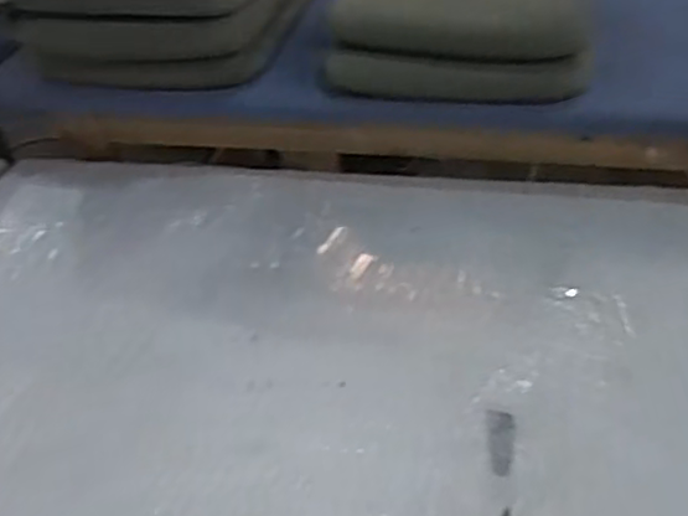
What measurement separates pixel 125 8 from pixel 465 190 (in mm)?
667

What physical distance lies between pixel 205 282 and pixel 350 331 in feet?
0.85

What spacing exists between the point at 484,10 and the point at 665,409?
64.3 centimetres

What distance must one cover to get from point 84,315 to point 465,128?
0.67m

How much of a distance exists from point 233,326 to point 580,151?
0.64m

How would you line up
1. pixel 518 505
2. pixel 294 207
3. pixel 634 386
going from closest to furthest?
1. pixel 518 505
2. pixel 634 386
3. pixel 294 207

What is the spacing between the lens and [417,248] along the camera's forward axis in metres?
1.31

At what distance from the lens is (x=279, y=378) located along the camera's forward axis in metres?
1.11

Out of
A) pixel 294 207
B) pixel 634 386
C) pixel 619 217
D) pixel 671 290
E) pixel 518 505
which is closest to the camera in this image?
pixel 518 505

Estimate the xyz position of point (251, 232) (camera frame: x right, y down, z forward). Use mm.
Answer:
(-150, -42, 1368)

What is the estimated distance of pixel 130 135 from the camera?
5.192 ft

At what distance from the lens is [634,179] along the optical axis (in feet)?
4.48

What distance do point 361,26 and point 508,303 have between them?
20.52 inches

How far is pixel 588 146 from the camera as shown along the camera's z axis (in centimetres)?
135.3

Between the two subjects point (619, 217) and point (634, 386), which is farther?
point (619, 217)

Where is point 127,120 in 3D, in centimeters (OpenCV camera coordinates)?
(-40.6, -25.8, 157.6)

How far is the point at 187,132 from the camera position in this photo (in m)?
1.58

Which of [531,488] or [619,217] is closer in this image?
[531,488]

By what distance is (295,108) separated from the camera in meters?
1.52

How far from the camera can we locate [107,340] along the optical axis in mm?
1196

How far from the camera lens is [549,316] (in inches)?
43.19

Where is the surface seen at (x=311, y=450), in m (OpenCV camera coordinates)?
(-0.037, 0.230, 1.022)

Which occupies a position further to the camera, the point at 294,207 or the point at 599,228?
the point at 294,207
